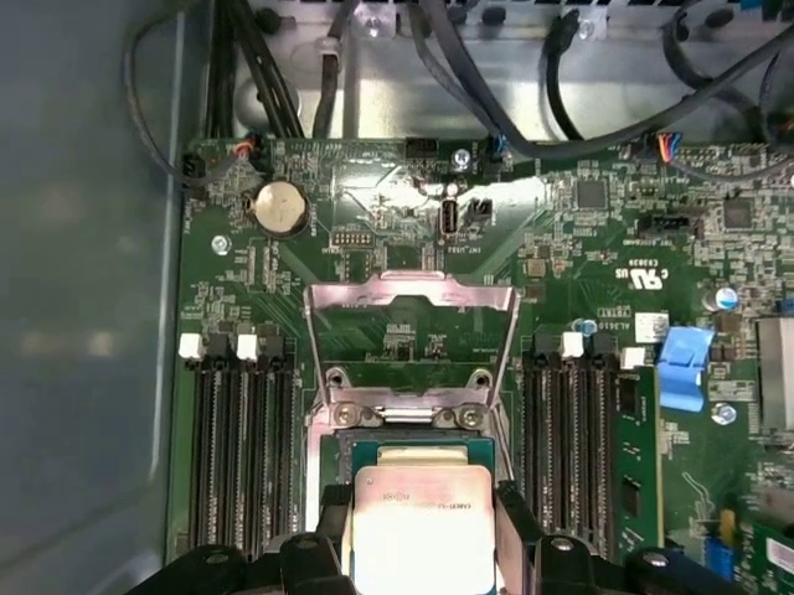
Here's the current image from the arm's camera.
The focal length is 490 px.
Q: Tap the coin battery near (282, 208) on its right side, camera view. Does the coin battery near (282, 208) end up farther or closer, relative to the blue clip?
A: Farther
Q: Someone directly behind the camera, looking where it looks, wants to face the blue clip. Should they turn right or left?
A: Right
